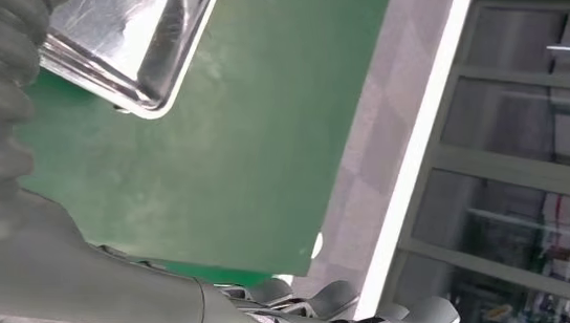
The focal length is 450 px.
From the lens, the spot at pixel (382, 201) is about 2.33 meters away.
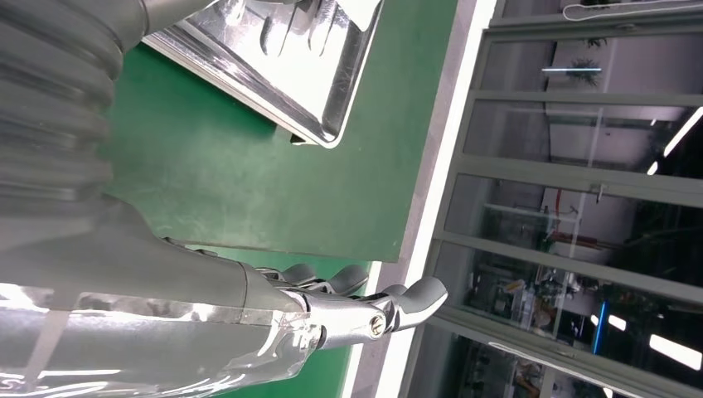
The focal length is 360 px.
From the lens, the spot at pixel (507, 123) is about 2.66 meters away.
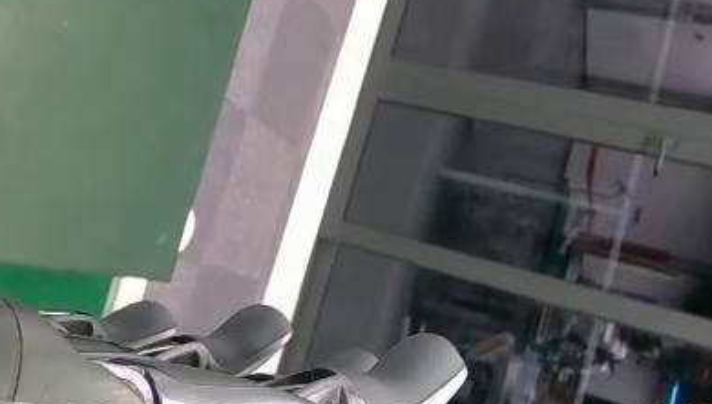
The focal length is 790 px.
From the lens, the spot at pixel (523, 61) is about 2.75 meters away.
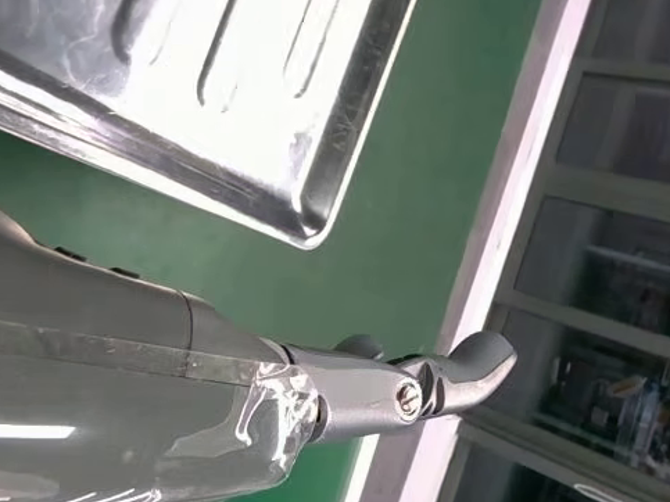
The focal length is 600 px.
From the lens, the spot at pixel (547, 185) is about 2.63 meters away.
